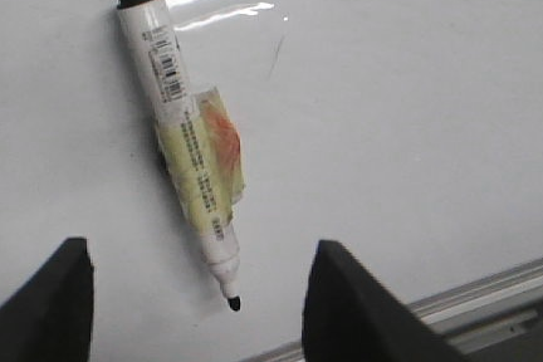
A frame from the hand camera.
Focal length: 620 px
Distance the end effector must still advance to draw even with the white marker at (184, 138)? 94 mm
